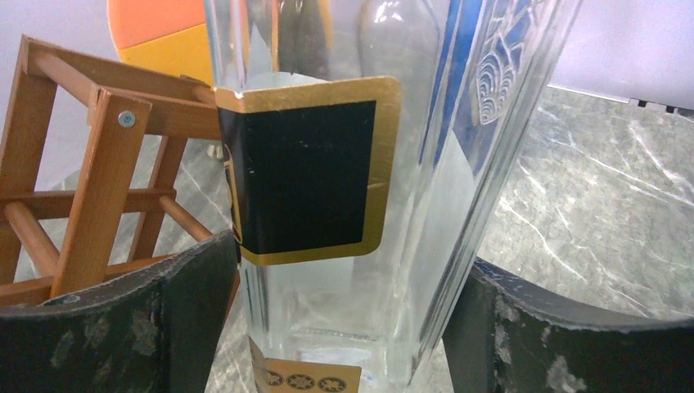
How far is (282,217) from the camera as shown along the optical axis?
77 mm

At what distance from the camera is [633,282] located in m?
0.301

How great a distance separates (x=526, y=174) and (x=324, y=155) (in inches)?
15.05

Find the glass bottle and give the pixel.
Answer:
(426, 164)

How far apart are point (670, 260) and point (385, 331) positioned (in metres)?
0.349

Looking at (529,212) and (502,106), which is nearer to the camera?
(502,106)

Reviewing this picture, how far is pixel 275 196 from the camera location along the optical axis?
0.075m

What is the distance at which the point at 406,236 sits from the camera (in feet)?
0.274

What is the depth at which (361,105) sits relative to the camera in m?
0.068

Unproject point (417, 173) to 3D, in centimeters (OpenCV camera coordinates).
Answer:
(1.5, -0.5, 7.6)

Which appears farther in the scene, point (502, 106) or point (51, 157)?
point (51, 157)

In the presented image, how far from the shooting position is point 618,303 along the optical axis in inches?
11.50

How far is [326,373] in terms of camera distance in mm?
103

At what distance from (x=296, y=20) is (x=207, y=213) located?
0.399 m

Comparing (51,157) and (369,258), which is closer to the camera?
(369,258)

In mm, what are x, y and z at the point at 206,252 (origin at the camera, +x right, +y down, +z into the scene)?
(-46, 18, 117)

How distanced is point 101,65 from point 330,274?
0.820 feet

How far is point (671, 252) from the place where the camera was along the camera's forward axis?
1.028ft
